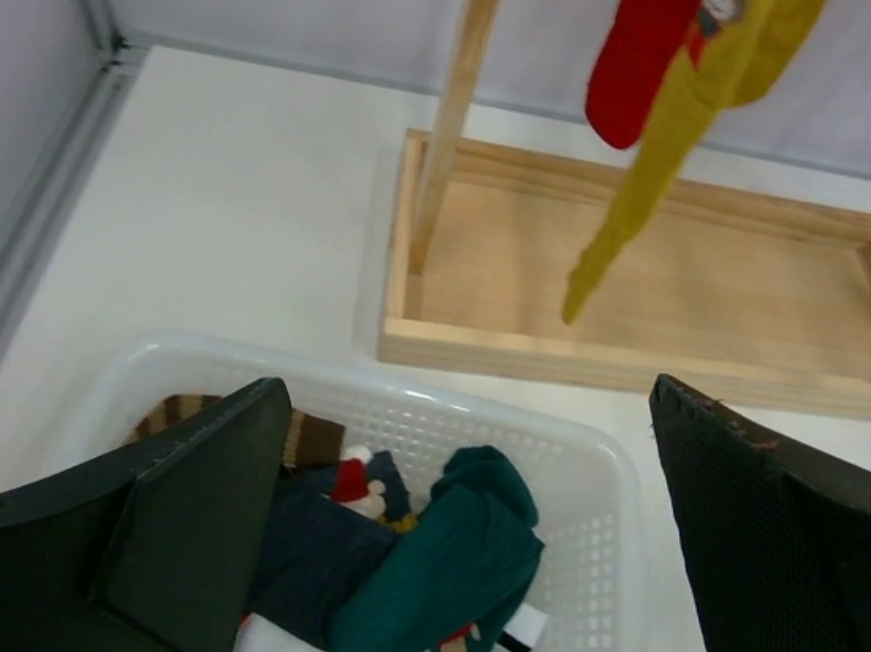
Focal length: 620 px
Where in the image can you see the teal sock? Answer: (452, 565)
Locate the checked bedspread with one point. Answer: I can't answer that: there isn't a checked bedspread in the photo.
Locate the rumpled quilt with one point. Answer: I can't spot any rumpled quilt.
